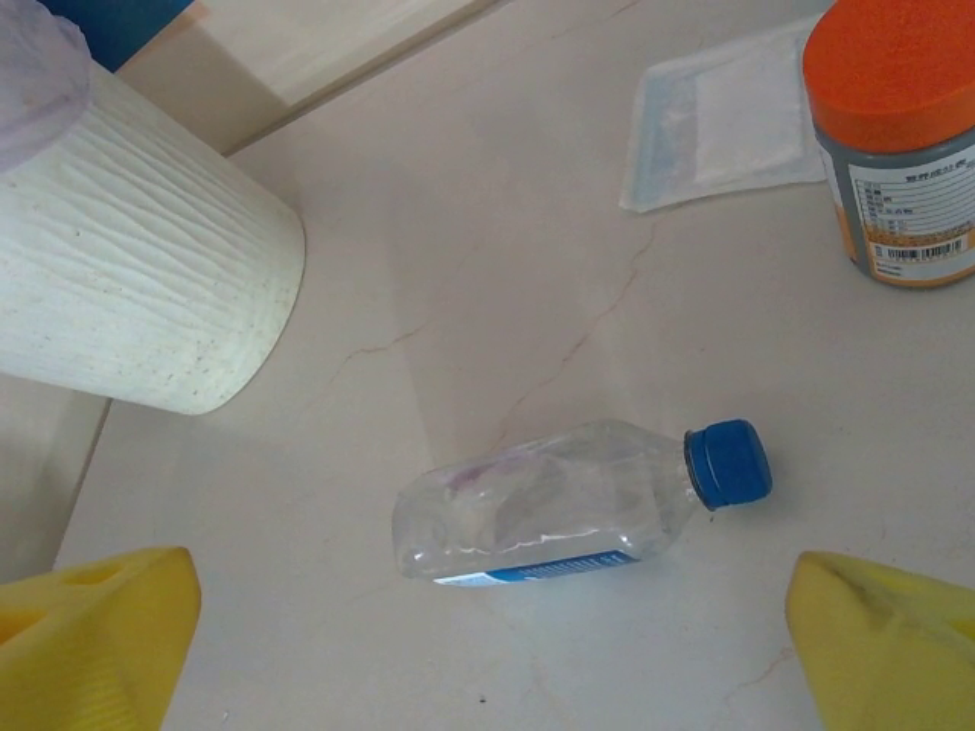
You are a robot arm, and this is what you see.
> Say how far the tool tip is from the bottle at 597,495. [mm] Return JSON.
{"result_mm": 143}
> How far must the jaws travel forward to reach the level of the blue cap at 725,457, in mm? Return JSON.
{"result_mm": 107}
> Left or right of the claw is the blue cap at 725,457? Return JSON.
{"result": "right"}
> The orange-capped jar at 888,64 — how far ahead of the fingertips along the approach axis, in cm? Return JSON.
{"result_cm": 10.9}
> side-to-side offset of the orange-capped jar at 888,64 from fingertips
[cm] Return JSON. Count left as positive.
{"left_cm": -10.5}
